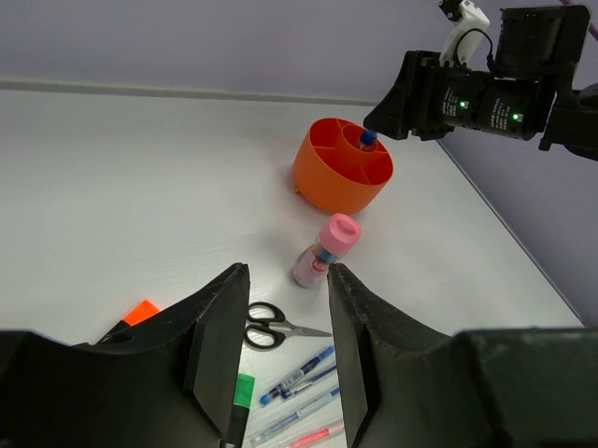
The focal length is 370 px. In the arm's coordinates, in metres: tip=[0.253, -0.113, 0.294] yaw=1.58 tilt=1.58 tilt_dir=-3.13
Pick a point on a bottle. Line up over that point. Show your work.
Bottle: at (339, 235)
Spot straight below the gripper: (189, 419)
Error right in the picture ≈ 0.118 m
Error up in the picture ≈ 0.174 m
Picture right, in the arm's axes = (cos(yaw), sin(yaw)) = (cos(1.58), sin(1.58)) = (-0.009, 1.000)
Picture up, in the arm's axes = (-sin(yaw), cos(yaw)) = (-1.000, -0.009)
Move = error right * picture right + error up * picture up = 0.118 * (-0.009, 1.000) + 0.174 * (-1.000, -0.009) = (-0.175, 0.116) m
New position = tip + move = (0.253, -0.113) + (-0.175, 0.116) = (0.078, 0.003) m
Distance to move = sqrt((-0.175)^2 + 0.116^2) = 0.210 m
Lined up to begin with (within 0.02 m)? 0.210 >= 0.02, so no
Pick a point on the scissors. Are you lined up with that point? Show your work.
Scissors: at (263, 324)
Spot straight below the gripper: (189, 419)
Error right in the picture ≈ 0.068 m
Error up in the picture ≈ 0.111 m
Picture right, in the arm's axes = (cos(yaw), sin(yaw)) = (cos(1.58), sin(1.58)) = (-0.009, 1.000)
Picture up, in the arm's axes = (-sin(yaw), cos(yaw)) = (-1.000, -0.009)
Move = error right * picture right + error up * picture up = 0.068 * (-0.009, 1.000) + 0.111 * (-1.000, -0.009) = (-0.112, 0.067) m
New position = tip + move = (0.253, -0.113) + (-0.112, 0.067) = (0.141, -0.046) m
Distance to move = sqrt((-0.112)^2 + 0.067^2) = 0.131 m
Lined up (within 0.02 m)? 0.131 >= 0.02, so no
